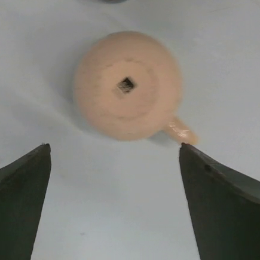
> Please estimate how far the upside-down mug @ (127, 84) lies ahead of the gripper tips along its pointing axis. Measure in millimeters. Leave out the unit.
68
